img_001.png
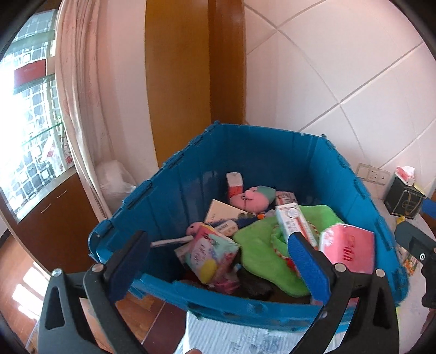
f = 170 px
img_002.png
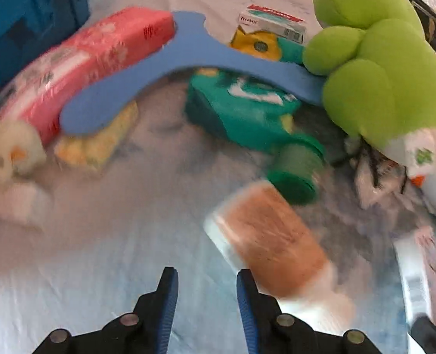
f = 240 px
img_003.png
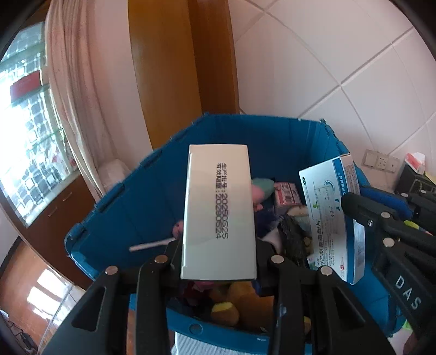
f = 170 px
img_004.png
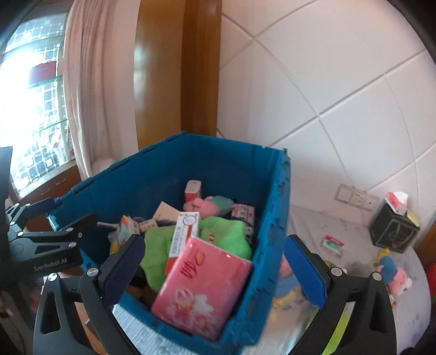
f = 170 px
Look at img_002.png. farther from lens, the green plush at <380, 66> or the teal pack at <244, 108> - The teal pack
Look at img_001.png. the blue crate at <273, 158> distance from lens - 60cm
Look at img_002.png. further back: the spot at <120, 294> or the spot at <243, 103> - The spot at <243, 103>
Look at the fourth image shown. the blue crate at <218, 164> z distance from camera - 65cm
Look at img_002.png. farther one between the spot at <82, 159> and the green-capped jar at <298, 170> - The spot at <82, 159>
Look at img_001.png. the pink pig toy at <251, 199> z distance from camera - 53cm
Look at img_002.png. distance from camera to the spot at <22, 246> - 13cm
